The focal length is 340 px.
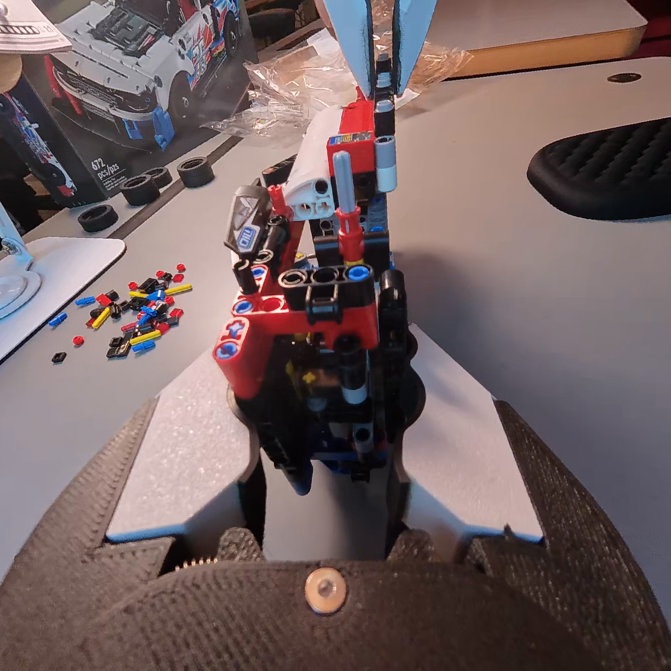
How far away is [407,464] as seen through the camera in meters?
0.07

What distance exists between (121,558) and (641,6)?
1.20 meters

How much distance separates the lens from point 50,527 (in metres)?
0.06

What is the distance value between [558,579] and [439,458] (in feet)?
0.09

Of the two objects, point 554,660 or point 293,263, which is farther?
point 293,263

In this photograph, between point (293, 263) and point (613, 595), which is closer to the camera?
point (613, 595)

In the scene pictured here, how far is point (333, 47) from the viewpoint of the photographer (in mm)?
559

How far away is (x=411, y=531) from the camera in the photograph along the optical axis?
6.0 centimetres

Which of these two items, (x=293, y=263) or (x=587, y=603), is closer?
(x=587, y=603)

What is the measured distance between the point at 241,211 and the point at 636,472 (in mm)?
198

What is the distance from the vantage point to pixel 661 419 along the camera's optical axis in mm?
165

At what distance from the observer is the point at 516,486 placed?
0.225 feet

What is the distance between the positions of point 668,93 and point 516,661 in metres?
0.60

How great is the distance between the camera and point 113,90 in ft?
1.51

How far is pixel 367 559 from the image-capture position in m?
0.14

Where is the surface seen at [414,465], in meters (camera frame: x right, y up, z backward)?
(0.017, -0.028, -0.072)

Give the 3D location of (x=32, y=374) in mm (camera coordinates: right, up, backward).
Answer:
(-234, -31, -259)

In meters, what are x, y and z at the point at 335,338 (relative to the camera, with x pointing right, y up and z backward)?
(0.000, -0.001, -0.089)

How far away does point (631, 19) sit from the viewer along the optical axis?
0.53m

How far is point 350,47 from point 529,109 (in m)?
0.42

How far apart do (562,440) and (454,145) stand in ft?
1.22
